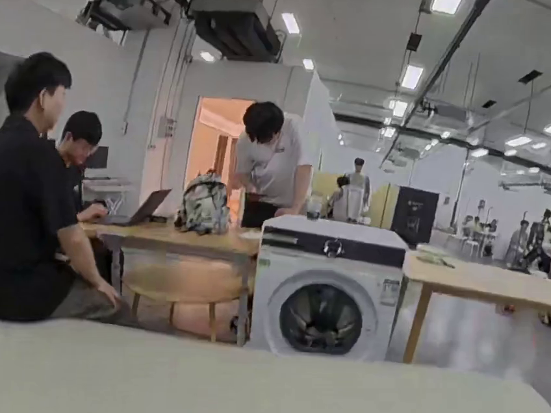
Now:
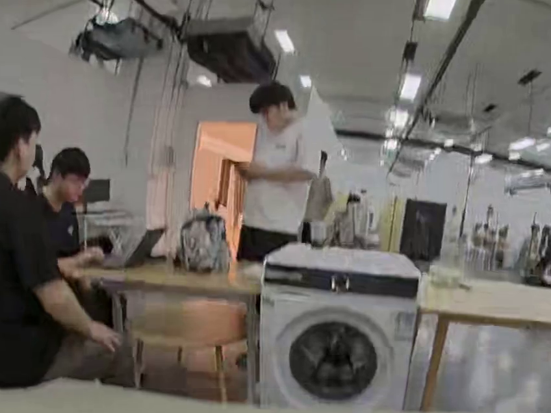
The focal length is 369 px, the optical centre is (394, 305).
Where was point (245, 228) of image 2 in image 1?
[247, 195]
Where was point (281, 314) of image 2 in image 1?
[276, 273]
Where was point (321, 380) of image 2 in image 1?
[308, 341]
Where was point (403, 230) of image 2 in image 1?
[395, 216]
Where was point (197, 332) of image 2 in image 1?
[192, 289]
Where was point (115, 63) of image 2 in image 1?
[121, 34]
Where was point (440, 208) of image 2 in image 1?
[433, 198]
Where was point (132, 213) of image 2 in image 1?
[127, 181]
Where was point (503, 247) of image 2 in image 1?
[492, 239]
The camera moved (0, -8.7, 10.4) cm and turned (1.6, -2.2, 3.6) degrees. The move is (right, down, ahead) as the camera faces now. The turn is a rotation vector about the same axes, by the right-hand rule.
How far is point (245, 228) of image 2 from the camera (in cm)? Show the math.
In image 1: (247, 195)
Lens distortion: too large to triangulate
Depth: about 189.7 cm
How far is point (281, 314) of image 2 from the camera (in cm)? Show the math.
In image 1: (276, 273)
Lens distortion: small
Corrected for the turn = (276, 273) rotated by (-1.6, 2.2, -3.6) degrees = (290, 291)
Shift in y = 291 - 314 = -23 px
Pixels from centre = 291 - 305 = -14 px
Depth = (focal length * move down - pixels from centre * move ahead) / shift = (369 * (-8.7) - (-14) * 10.4) / (-23) = (-3210.3 - (-145.6)) / (-23) = -3064.7 / (-23) = 133.2 cm
